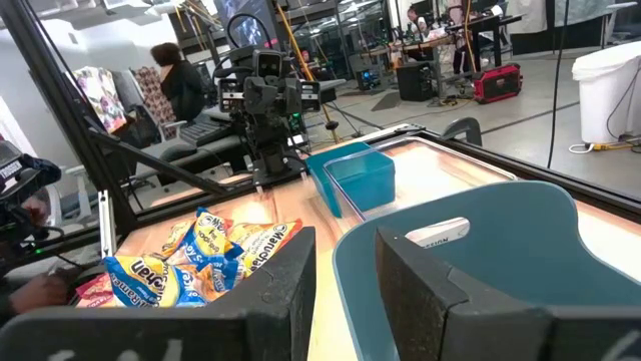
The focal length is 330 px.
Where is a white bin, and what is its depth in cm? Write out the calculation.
Location: (606, 69)
Edge pixels: (605, 49), (617, 139)
Apparent span = √((617 − 605)² + (139 − 49)²) = 91 px
Real span ≈ 61.1 cm
Depth = focal length × real span ÷ apparent span = 330 × 61.1 ÷ 91 = 221.6 cm
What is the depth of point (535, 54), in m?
5.199
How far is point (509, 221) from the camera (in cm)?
27.4
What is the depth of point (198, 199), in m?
0.778
